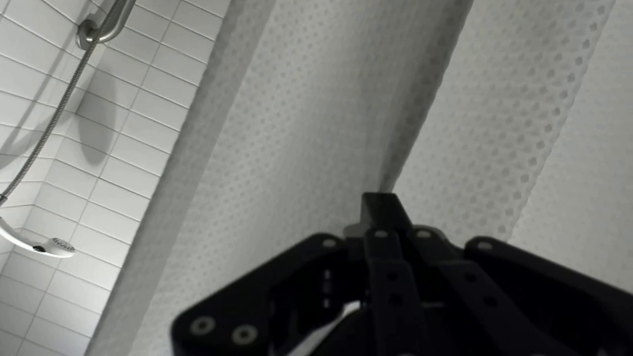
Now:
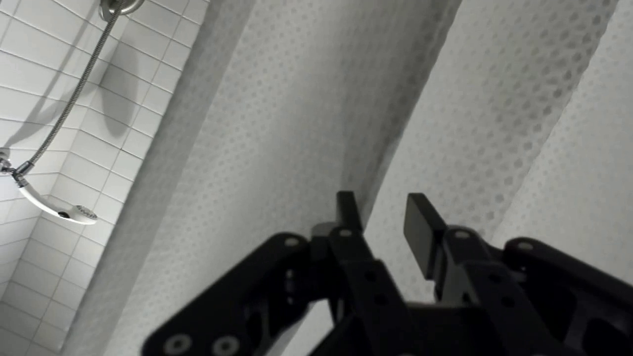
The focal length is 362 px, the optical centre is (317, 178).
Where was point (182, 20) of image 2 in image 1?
[161, 47]
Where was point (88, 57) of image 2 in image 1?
[65, 86]
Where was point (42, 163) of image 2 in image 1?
[15, 195]
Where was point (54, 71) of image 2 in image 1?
[29, 101]
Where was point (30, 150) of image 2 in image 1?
[3, 183]
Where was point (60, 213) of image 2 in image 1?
[35, 247]
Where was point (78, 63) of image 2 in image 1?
[54, 91]
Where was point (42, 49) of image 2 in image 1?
[16, 79]
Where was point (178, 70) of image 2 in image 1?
[158, 95]
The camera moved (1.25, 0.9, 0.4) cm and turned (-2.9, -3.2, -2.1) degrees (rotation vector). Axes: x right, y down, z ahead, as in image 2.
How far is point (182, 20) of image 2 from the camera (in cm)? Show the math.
Match in image 1: (161, 47)
Lens distortion: small
With the camera's turn undone = (161, 47) rotated by (2.9, 3.2, 2.1) degrees = (187, 24)
Shift in x = 187 − 182 = 5 px, too small to triangulate
Depth ≈ 108.9 cm
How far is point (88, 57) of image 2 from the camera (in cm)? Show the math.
Match in image 1: (65, 86)
Lens distortion: small
With the camera's turn undone = (65, 86) rotated by (2.9, 3.2, 2.1) degrees = (94, 61)
Shift in x = 94 − 88 = 6 px, too small to triangulate
Depth ≈ 99.1 cm
